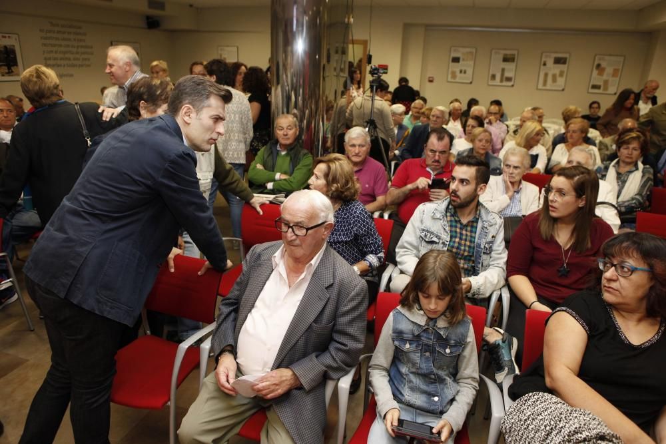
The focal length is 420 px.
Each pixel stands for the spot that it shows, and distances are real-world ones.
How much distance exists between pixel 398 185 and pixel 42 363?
269cm

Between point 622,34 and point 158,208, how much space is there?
10.9m

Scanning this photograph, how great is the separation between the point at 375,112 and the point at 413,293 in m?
3.42

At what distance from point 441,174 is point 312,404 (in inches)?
86.5

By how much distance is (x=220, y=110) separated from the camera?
168 cm

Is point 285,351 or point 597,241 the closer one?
point 285,351

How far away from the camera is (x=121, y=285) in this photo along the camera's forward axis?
5.08 ft

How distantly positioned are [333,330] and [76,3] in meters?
9.93

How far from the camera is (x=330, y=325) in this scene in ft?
5.41

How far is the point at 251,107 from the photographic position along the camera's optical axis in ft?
14.9

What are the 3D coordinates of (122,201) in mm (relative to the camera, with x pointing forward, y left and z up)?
(1501, 758, 74)

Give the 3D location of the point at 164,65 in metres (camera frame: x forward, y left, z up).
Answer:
(5.69, 2.30, 2.13)

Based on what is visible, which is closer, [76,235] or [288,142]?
[76,235]

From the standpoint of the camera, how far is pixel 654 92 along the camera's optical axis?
7.51 metres

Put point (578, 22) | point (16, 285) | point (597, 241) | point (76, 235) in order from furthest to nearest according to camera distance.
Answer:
point (578, 22) > point (16, 285) > point (597, 241) > point (76, 235)

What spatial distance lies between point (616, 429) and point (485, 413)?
930 mm

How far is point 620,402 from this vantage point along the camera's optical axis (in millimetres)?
1478

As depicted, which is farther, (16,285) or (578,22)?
(578,22)

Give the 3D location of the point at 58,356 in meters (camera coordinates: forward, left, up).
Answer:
(1.63, 1.07, -0.52)

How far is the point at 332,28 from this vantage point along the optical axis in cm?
394

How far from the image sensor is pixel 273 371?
1.56m

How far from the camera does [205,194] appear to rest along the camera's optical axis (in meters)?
2.66

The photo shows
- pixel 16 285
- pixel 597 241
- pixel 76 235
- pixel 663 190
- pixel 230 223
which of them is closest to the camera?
pixel 76 235
